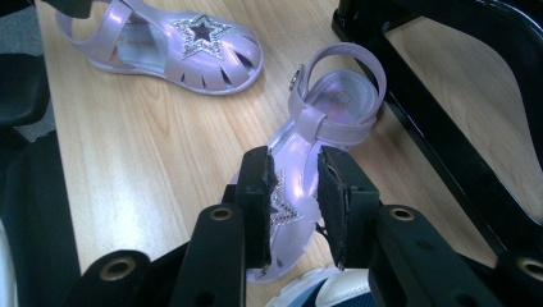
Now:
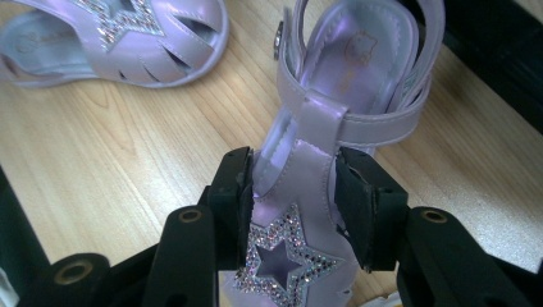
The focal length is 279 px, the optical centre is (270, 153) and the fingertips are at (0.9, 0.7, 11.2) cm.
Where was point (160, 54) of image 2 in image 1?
[216, 70]
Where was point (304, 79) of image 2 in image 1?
[305, 102]
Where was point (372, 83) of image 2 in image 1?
[345, 121]
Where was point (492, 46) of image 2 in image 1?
[418, 118]
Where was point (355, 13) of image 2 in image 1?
[342, 79]
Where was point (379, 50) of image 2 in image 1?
[353, 104]
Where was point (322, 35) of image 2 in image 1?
[320, 87]
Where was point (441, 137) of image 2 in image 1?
[382, 168]
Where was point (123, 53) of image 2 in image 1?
[192, 63]
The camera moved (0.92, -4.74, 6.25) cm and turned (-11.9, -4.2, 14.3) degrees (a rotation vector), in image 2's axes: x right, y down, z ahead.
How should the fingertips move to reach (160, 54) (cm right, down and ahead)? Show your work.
Same point in image 1: (216, 70)
Lens distortion: small
Without the rotation = (216, 70) rotated by (11.9, 4.2, -14.3) degrees = (206, 19)
Parallax in x = 206 − 160 = 46 px
Pixels from centre = 206 − 270 = -64 px
Depth = (focal length × move right − pixels from centre × move ahead) ÷ parallax = (279 × 0.92 − (-64) × 6.25) ÷ 46 = (256.68 − (-400)) ÷ 46 = 656.68 ÷ 46 = 14.3 cm
Right of the camera = (x − centre x) × depth ÷ focal length = (160 − 270) × 14.3 ÷ 279 = -5.6 cm
Down from the camera = (y − centre y) × depth ÷ focal length = (54 − 153) × 14.3 ÷ 279 = -5.1 cm
Offset = (right, down, depth) − fingertips = (-5.6, -5.1, 14.3) − (0.9, 0.7, 11.2) = (-6.5, -5.8, 3.1) cm
Between the fingers? no
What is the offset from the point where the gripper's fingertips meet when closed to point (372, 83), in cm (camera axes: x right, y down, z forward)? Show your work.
Same point in image 1: (345, 121)
Lens distortion: small
Without the rotation = (345, 121) rotated by (11.9, 4.2, -14.3) degrees = (353, 37)
Parallax in y = 37 − 83 = -46 px
Pixels from centre = 37 − 153 = -116 px
Depth = (focal length × move down − pixels from centre × move ahead) ÷ parallax = (279 × (-4.74) − (-116) × 6.25) ÷ (-46) = (-1322.46 − (-725)) ÷ (-46) = -597.46 ÷ (-46) = 13.0 cm
Right of the camera = (x − centre x) × depth ÷ focal length = (372 − 270) × 13.0 ÷ 279 = 4.8 cm
Down from the camera = (y − centre y) × depth ÷ focal length = (83 − 153) × 13.0 ÷ 279 = -3.3 cm
Offset = (right, down, depth) − fingertips = (4.8, -3.3, 13.0) − (0.9, 0.7, 11.2) = (3.9, -4.0, 1.8) cm
Between the fingers? no
